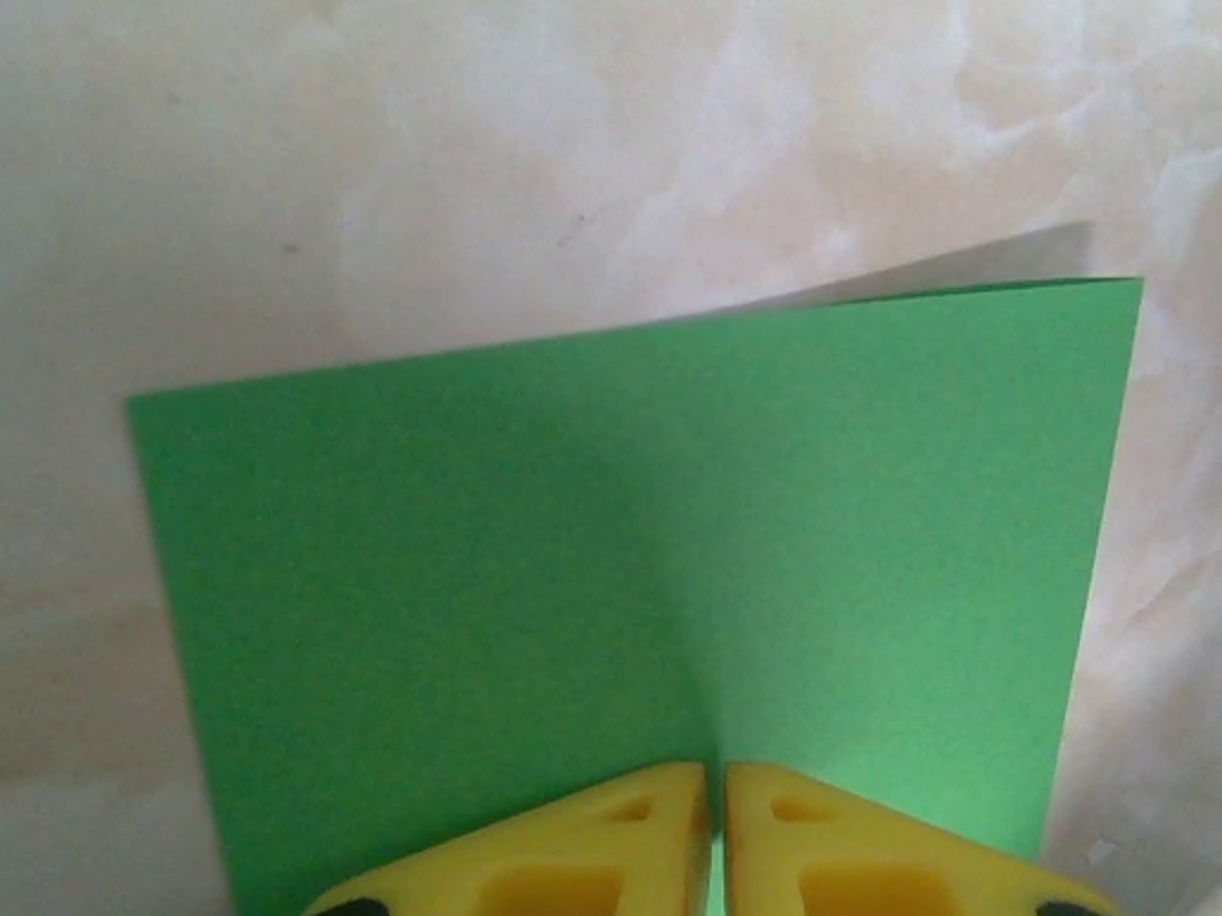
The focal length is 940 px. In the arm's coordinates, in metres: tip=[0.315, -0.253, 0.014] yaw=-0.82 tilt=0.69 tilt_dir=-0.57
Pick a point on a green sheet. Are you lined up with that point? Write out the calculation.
Green sheet: pixel (482, 582)
Where the gripper would land if lowered straight down: (702, 801)
Gap right in the image ≈ -0.022 m
Gap up in the image ≈ 0.030 m
Image right, in the arm's axes = (cos(yaw), sin(yaw)) = (cos(-0.82), sin(-0.82)) = (0.682, -0.731)
Image up, in the arm's axes = (-sin(yaw), cos(yaw)) = (0.731, 0.682)
Move = gap right × image right + gap up × image up = -0.022 × (0.682, -0.731) + 0.030 × (0.731, 0.682) = (0.007, 0.037) m
Goal = tip + move = (0.315, -0.253) + (0.007, 0.037) = (0.322, -0.216) m
Length of the move = √(0.007² + 0.037²) = 0.038 m
Lined up (within 0.02 m)? 0.038 ≥ 0.02, so no
